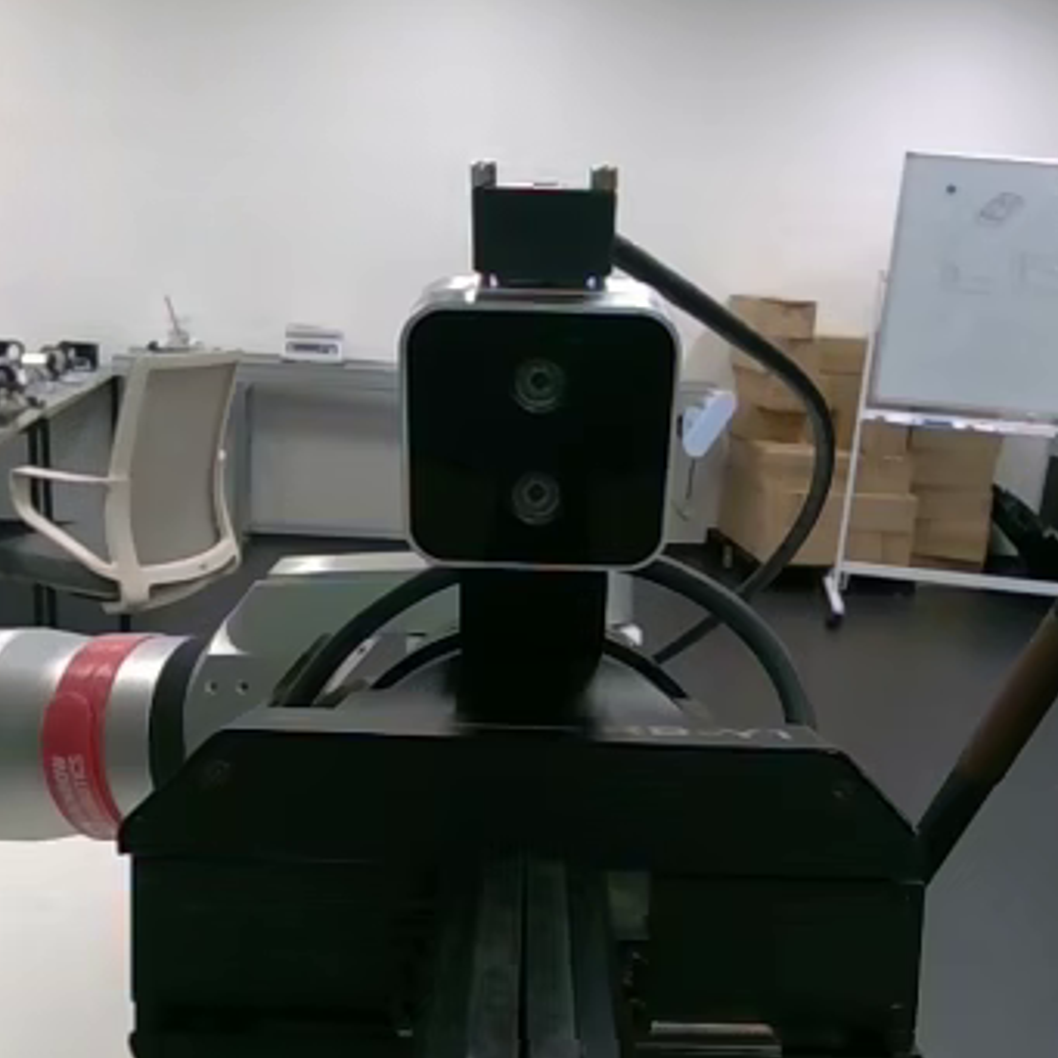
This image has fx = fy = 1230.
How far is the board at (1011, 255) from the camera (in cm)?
413.5
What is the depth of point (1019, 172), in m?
4.116
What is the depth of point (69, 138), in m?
4.733
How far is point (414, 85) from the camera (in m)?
4.820
